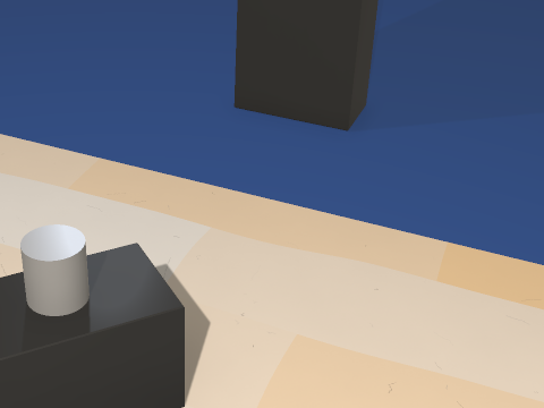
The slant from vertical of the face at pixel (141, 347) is 0 degrees.
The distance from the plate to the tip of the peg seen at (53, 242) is 2.3 cm.
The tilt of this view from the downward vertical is 58 degrees.
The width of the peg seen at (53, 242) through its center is 2.2 cm.
